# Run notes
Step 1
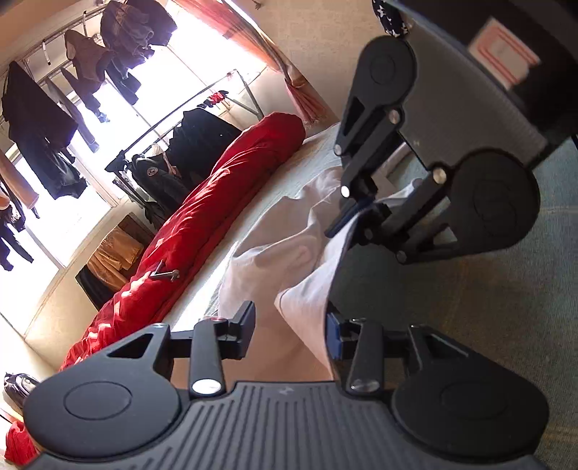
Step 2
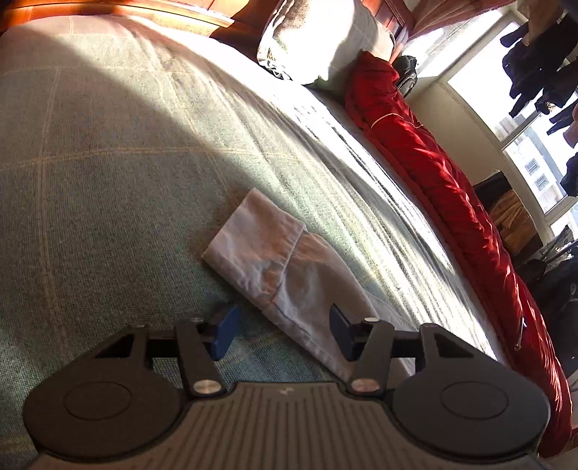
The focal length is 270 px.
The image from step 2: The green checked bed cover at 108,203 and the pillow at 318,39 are 69.8 centimetres apart.
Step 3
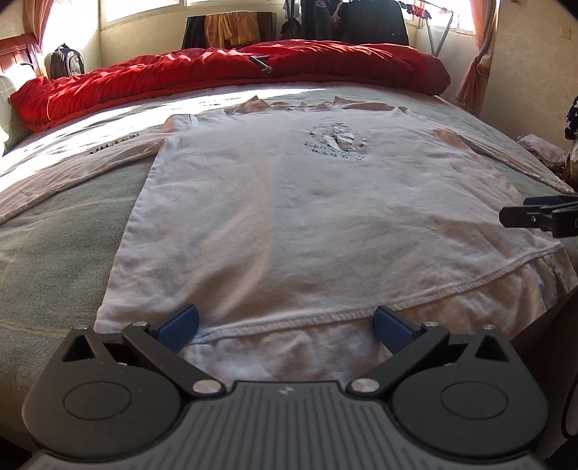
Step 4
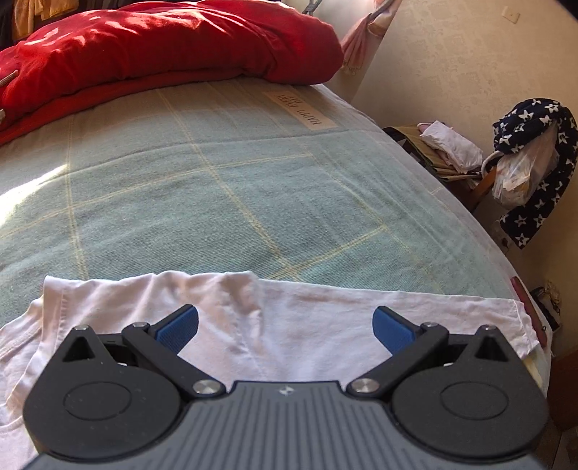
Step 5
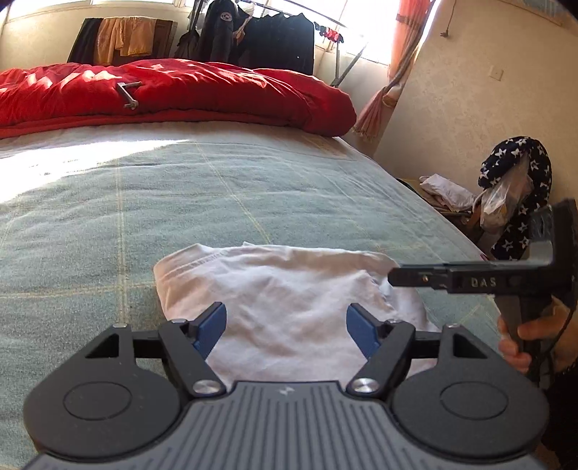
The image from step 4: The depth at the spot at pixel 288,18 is 45.8 centimetres.
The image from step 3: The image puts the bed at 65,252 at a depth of 17.2 centimetres.
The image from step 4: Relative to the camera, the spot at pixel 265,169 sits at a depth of 31.2 centimetres.
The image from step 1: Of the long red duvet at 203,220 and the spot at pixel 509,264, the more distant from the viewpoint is the long red duvet at 203,220.
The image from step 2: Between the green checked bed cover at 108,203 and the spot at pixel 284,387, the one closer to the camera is the spot at pixel 284,387.
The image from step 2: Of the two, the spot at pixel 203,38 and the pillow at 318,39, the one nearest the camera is the spot at pixel 203,38.
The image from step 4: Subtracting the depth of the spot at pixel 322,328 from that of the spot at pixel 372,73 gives 117.5 centimetres.
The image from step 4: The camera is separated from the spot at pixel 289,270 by 23.0 centimetres.
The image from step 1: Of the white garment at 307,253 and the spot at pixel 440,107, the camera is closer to the spot at pixel 440,107.
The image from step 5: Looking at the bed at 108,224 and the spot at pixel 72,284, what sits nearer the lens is the spot at pixel 72,284.
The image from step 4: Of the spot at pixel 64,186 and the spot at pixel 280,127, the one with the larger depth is the spot at pixel 280,127.
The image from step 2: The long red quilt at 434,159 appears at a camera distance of 67.6 centimetres.
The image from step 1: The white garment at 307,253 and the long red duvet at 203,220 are 63.9 centimetres apart.
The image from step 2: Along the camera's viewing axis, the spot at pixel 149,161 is 17.8 centimetres out.
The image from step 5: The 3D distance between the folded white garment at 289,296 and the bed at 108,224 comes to 20.9 centimetres.
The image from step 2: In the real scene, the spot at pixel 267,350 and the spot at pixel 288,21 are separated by 69.3 centimetres, point to point.
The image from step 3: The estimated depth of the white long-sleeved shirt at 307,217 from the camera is 20.6 centimetres.
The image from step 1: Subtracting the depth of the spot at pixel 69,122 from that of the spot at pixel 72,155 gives 66.8 centimetres.
